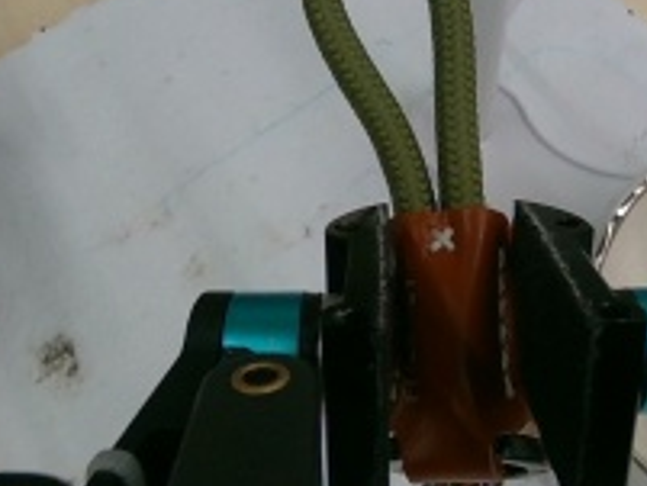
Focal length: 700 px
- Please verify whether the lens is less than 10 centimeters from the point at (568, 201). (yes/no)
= no
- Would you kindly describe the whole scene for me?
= Two black gripper jaws are closed around a brown leather piece with light stitching and a small pale cross mark, and two lengths of green braided cord extend from it. Black linkage parts with teal sections are visible beside the jaws. Behind them is a whitish surface with some dark smudges, and part of a rounded object with a shiny rim shows at the right edge.
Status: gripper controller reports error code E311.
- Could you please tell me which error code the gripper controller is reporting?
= The gripper controller is reporting error code E311.
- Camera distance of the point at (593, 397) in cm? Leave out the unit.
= 7.5
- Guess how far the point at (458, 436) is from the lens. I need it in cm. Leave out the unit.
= 9.8
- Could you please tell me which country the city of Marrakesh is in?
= Morocco
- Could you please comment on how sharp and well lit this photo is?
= The photo is somewhat soft and grainy, with fairly dim, even lighting.
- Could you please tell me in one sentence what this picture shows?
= A black gripper with teal accents is holding a brown leather piece with a green braided cord coming out of it, above a white surface.
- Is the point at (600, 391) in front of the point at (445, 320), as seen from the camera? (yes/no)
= yes
